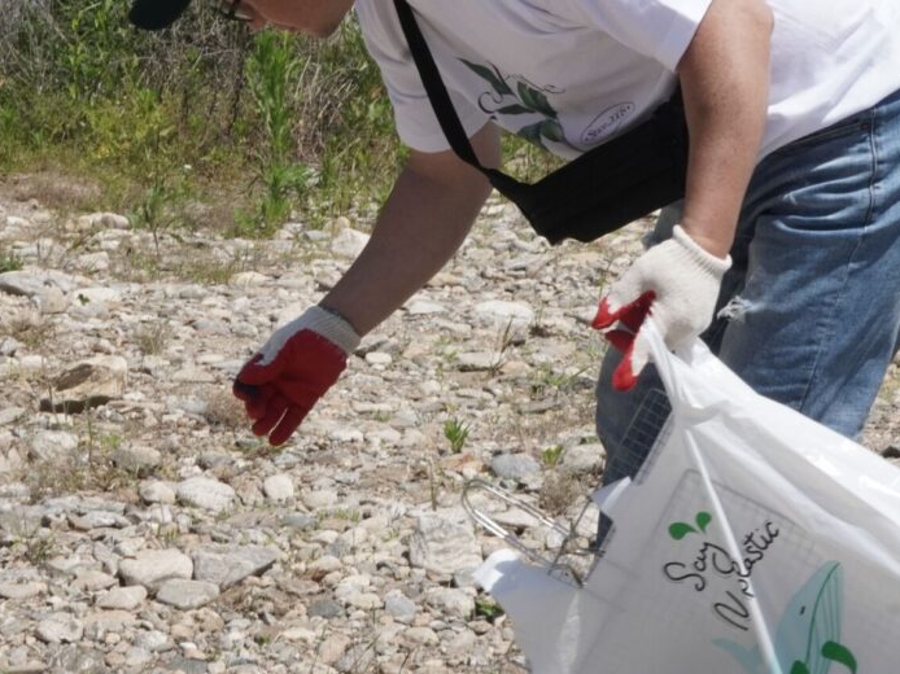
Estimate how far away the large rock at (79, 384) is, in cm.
1057.0
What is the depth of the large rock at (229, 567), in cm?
885.2
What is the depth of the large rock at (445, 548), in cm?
903.1
